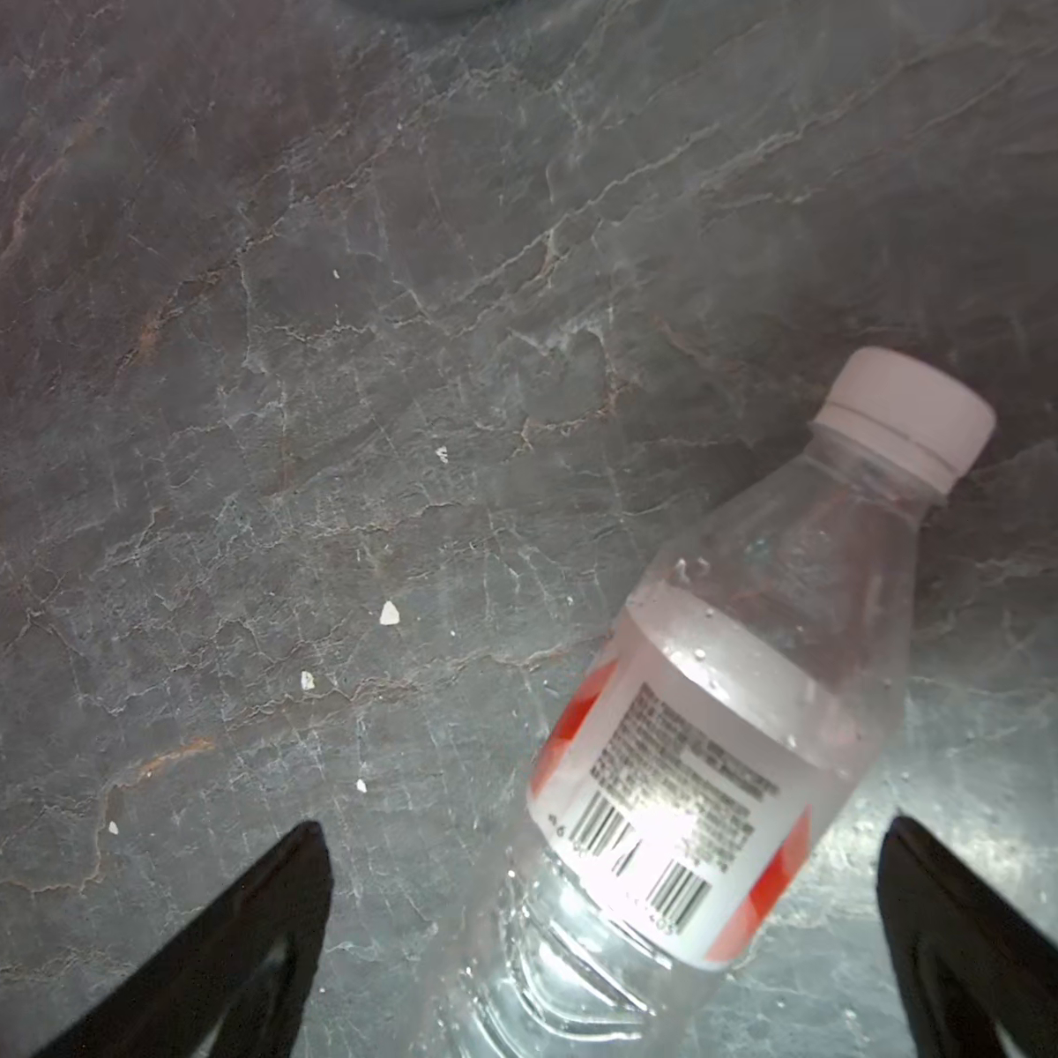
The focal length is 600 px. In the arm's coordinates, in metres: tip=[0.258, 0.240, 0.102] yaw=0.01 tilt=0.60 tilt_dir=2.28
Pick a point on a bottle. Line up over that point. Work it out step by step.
Bottle: pixel (733, 711)
Going straight down, the gripper lands at: (647, 776)
Error right in the image: about 0.017 m
Error up in the image: about 0.015 m
Image right, in the arm's axes = (cos(yaw), sin(yaw)) = (cos(0.01), sin(0.01)) = (1.000, 0.010)
Image up, in the arm's axes = (-sin(yaw), cos(yaw)) = (-0.010, 1.000)
Move = error right * image right + error up * image up = 0.017 * (1.000, 0.010) + 0.015 * (-0.010, 1.000) = (0.017, 0.015) m
Goal = tip + move = (0.258, 0.240) + (0.017, 0.015) = (0.275, 0.255) m
Length of the move = sqrt(0.017^2 + 0.015^2) = 0.023 m
Lined up to begin with (within 0.02 m)? 0.023 >= 0.02, so no
